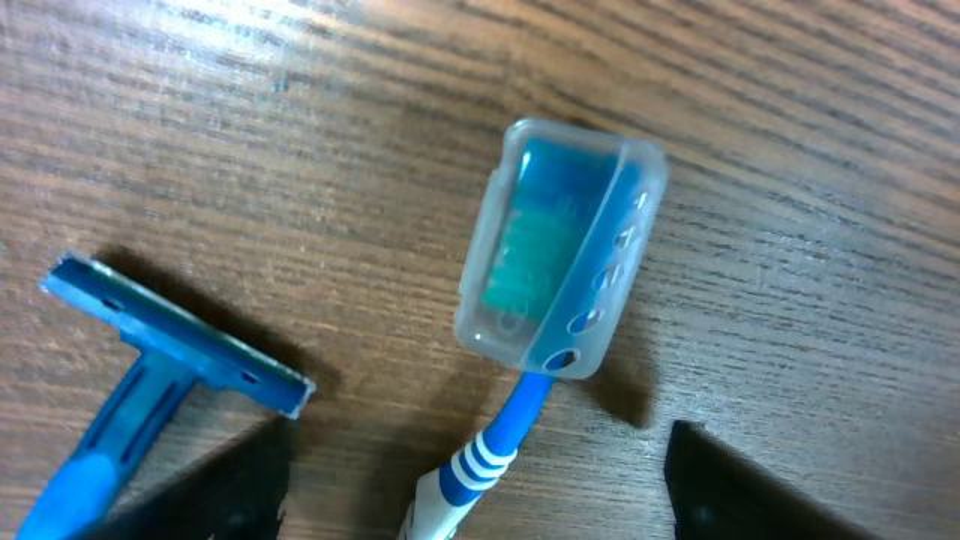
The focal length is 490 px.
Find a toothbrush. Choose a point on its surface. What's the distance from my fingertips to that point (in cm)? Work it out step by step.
Where the fingertips would meet: pixel (476, 443), depth ≈ 9.5 cm
Toothbrush: pixel (578, 179), depth ≈ 6.5 cm
Ahead = object depth − fingertip depth = 6.5 − 9.5 = -3.0 cm
Right of the fingertips ≈ 1.4 cm
Down from the fingertips ≈ -4.6 cm
Straight-line distance = √(ahead² + right² + down²) = √((-3.0)² + 1.4² + (-4.6)²) = 5.7 cm
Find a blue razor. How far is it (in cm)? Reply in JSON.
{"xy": [191, 354], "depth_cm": 7.4}
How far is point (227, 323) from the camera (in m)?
0.084
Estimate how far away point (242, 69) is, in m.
0.068
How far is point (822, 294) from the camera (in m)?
0.090
